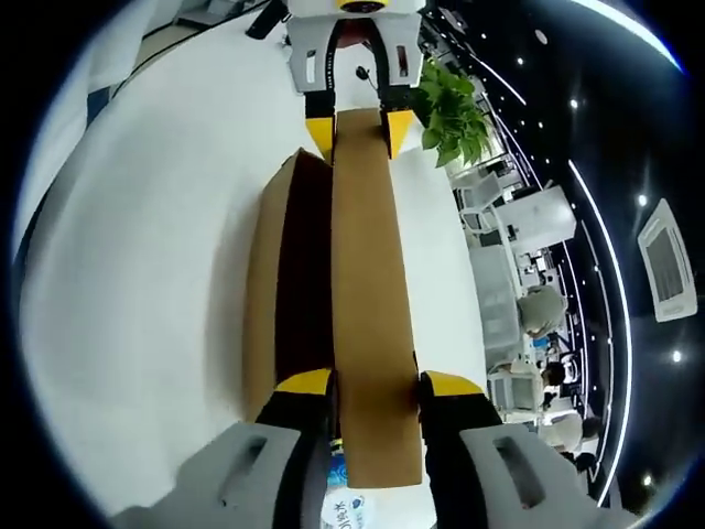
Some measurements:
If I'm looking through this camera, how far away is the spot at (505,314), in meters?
Roughly 0.851 m from the viewpoint.

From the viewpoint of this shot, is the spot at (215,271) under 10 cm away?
no

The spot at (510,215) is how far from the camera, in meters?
Around 4.103 m.

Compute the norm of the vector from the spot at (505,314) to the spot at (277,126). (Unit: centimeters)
About 101.1 cm apart.

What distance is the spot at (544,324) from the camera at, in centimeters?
That's 175.6 cm.

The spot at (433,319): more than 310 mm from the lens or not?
yes

